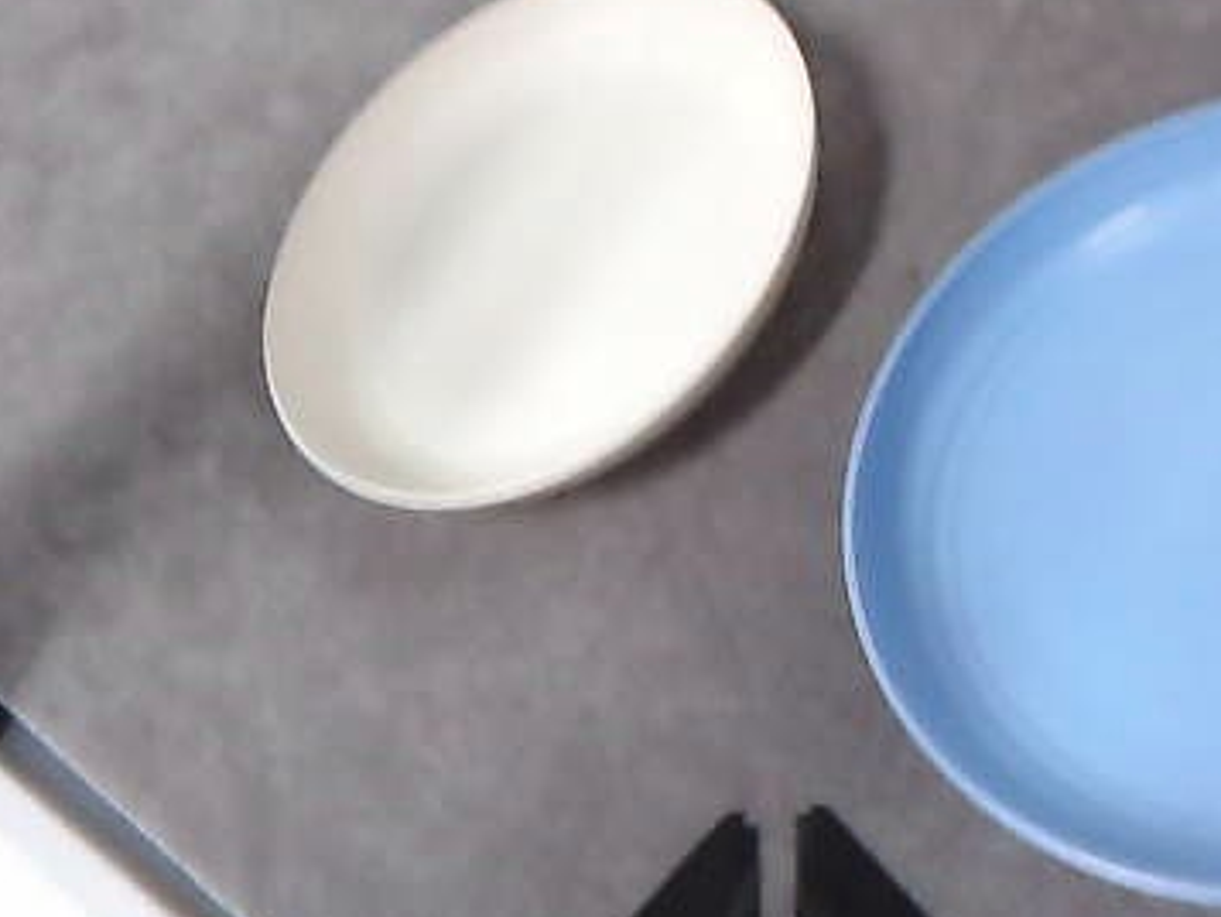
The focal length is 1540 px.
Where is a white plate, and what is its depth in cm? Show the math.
Location: (542, 224)
Edge pixels: (317, 467), (775, 9)
Apparent span = √((775 − 317)² + (467 − 9)²) = 648 px
Actual span ≈ 19.7 cm
Depth = focal length × actual span / apparent span = 1540 × 19.7 / 648 = 46.8 cm
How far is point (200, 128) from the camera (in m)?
0.622
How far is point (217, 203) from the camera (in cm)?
59.6
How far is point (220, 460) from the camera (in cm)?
53.0
